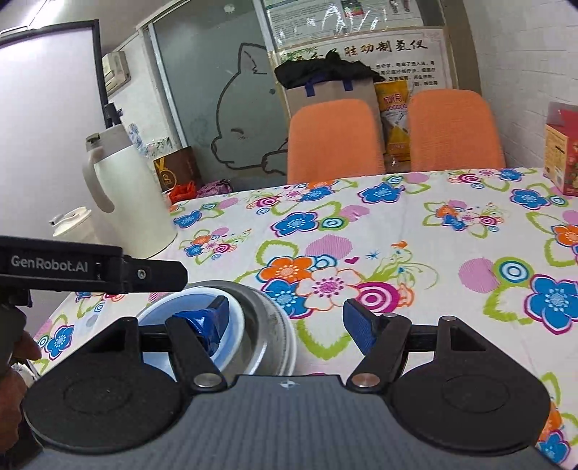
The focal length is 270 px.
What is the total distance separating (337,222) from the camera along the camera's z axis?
1.383 feet

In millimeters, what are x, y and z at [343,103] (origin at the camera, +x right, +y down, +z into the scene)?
(201, -489, 898)

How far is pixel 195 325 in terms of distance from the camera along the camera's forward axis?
0.296 feet

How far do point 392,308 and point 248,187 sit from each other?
1.653m

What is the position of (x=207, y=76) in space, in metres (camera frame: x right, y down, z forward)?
(-0.516, -1.010, 1.447)

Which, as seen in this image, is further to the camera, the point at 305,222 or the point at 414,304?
the point at 305,222

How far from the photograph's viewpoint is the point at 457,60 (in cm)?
96.3

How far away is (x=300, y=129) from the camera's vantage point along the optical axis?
989 millimetres

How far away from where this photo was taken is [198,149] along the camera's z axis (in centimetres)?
175.1

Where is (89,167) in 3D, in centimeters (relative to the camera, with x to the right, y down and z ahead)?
(-32.5, -11.1, 34.1)

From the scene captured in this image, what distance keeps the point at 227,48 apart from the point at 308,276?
158.6 centimetres

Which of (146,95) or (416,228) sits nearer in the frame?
(416,228)

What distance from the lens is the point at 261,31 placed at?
1.202 meters

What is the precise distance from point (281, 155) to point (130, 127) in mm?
1342

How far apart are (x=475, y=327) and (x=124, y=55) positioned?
8.095 feet

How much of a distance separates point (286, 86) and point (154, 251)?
1.052 metres

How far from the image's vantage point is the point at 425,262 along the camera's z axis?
0.288 m

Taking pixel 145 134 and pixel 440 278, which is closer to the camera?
pixel 440 278

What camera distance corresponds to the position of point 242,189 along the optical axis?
5.978 feet

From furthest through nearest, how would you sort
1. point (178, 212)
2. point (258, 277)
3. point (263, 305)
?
point (178, 212) > point (258, 277) > point (263, 305)

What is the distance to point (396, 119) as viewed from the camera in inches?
45.13

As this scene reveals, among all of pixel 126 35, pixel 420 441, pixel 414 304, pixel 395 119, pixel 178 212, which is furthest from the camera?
pixel 126 35

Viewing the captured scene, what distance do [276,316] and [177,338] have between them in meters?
0.141
